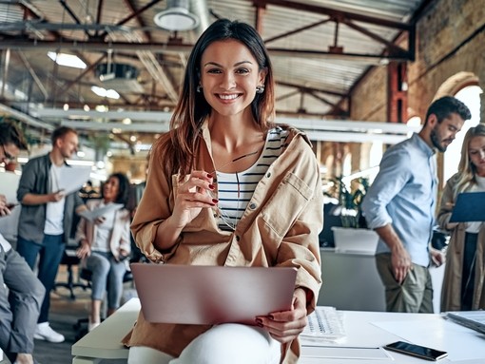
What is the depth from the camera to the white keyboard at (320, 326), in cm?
136.8
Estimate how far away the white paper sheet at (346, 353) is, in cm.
116.1
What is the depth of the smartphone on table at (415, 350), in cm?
117.1
